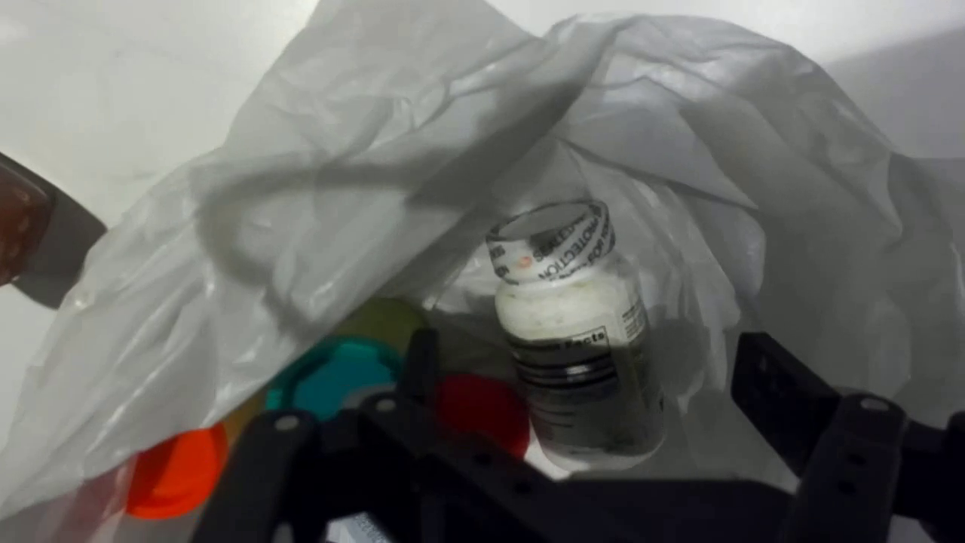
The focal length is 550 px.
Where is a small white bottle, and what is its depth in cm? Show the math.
Position in the image: (571, 310)
Endpoints: (548, 204), (603, 468)
Size in the image = √((603 − 548)² + (468 − 204)²) = 270 px
Real size ≈ 8.7 cm
Distance from the camera = focal length × real size ÷ size in the image = 550 × 8.7 ÷ 270 = 17.7 cm
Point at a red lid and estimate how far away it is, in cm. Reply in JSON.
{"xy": [480, 406], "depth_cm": 19.0}
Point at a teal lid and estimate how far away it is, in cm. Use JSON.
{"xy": [347, 364], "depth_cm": 16.5}
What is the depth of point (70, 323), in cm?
16.6
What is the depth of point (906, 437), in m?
0.111
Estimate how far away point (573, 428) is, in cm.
17.5
